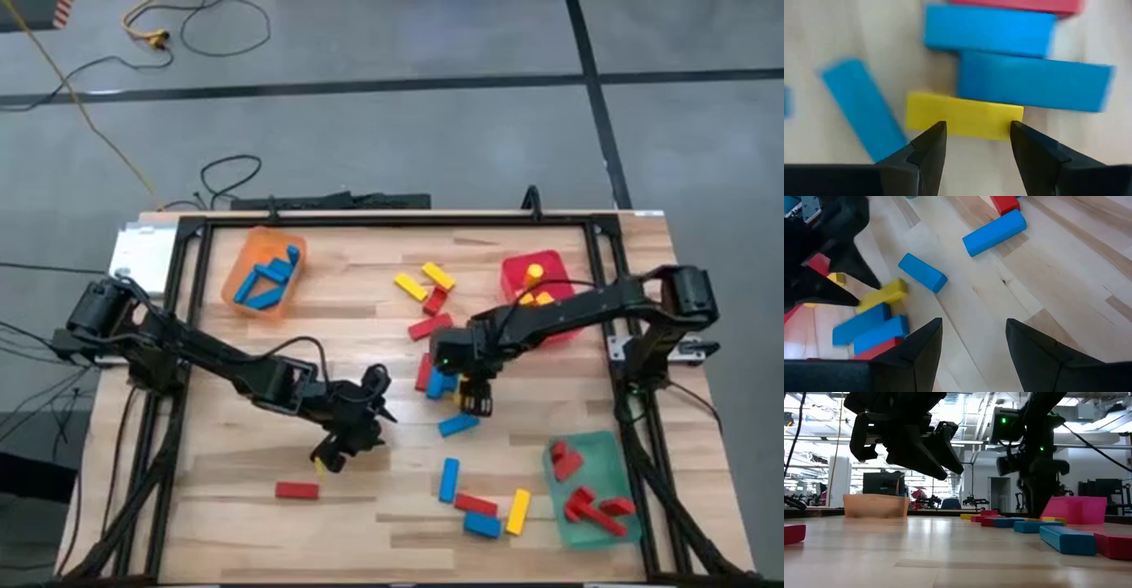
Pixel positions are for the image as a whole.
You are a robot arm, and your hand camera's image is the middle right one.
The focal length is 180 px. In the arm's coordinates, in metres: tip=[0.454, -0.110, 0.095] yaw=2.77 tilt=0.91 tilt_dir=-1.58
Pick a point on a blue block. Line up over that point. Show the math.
Blue block: at (922, 272)
Going straight down, the gripper lands at: (1003, 349)
Offset right in the image ≈ -0.086 m
Offset up in the image ≈ 0.099 m
Image right, in the arm's axes = (cos(yaw), sin(yaw)) = (cos(2.77), sin(2.77)) = (-0.932, 0.363)
Image up, in the arm's axes = (-sin(yaw), cos(yaw)) = (-0.363, -0.932)
Move = offset right × image right + offset up × image up = -0.086 × (-0.932, 0.363) + 0.099 × (-0.363, -0.932) = (0.044, -0.123) m
New position = tip + move = (0.454, -0.110) + (0.044, -0.123) = (0.498, -0.233) m
Length of the move = √(0.044² + (-0.123)²) = 0.131 m
Lined up before moving (within 0.02 m)? 0.131 ≥ 0.02, so no
